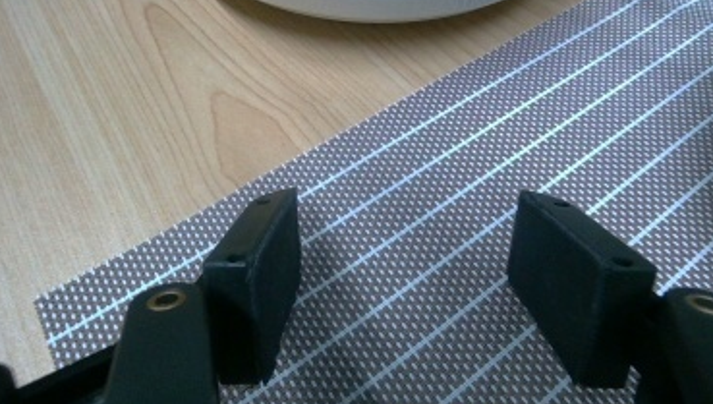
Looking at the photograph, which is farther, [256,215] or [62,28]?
[62,28]

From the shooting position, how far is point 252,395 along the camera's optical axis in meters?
0.093

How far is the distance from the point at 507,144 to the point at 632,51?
0.221 feet

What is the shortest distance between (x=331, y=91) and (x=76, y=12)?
0.110 m

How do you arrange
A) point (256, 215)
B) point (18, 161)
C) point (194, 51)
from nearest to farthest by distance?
point (256, 215)
point (18, 161)
point (194, 51)

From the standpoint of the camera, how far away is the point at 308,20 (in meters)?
0.159

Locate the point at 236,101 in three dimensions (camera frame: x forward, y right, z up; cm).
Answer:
(13.9, -3.9, 3.3)

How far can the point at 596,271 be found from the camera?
2.55 inches

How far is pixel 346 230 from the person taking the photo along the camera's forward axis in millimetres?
114

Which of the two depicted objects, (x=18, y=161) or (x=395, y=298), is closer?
(x=395, y=298)

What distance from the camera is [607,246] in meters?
0.068

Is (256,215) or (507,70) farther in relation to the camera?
(507,70)

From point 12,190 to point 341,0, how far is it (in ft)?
0.362

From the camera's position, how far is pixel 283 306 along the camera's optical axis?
79 mm

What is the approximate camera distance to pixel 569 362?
7.3cm

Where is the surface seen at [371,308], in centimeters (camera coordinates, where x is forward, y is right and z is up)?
(10.3, 0.4, -2.6)

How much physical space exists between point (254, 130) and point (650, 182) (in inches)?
4.69

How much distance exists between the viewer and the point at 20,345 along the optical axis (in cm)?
10.1

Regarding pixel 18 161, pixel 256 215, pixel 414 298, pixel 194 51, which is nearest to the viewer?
pixel 256 215

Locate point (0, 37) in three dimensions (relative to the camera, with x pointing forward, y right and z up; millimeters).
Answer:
(158, -132, 61)

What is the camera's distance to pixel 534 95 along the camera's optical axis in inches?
5.42

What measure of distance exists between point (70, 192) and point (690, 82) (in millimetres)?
200

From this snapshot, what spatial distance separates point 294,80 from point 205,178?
0.151ft
